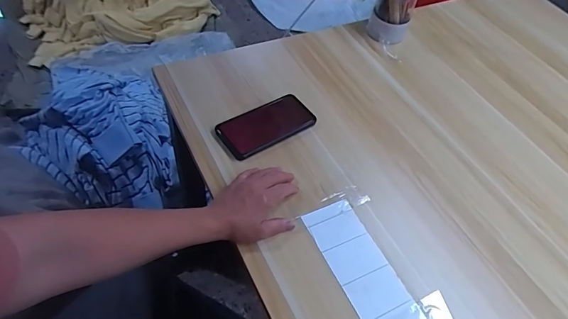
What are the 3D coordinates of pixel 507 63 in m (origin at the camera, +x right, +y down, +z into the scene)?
(0.461, -0.199, 0.815)

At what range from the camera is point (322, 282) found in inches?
19.13

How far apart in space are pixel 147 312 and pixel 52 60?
1370 mm

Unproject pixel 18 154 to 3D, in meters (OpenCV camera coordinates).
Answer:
(-0.713, -0.014, 1.059)

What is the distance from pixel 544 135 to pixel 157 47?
4.769 feet

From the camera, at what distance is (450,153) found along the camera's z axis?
2.168 ft

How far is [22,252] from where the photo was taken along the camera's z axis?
1.128 ft

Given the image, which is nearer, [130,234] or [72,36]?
[130,234]

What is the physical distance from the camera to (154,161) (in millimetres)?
1105

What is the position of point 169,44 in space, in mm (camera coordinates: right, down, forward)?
(-481, -484, 1657)

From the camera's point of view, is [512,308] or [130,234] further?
[512,308]

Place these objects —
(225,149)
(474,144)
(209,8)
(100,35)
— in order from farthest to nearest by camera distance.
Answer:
(209,8), (100,35), (474,144), (225,149)

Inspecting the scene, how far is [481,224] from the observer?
0.563 meters

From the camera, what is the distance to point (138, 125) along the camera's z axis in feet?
3.680

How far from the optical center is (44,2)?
1.683 meters

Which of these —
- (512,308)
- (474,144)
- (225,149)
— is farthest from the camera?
(474,144)

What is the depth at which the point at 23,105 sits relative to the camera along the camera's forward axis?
1.455 metres

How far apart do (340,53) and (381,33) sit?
0.361 feet

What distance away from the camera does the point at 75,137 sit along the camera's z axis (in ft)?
3.458

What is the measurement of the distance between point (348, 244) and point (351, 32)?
0.467 metres

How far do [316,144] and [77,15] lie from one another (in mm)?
1455

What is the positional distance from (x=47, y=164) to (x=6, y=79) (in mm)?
775

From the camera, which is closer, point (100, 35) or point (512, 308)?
point (512, 308)
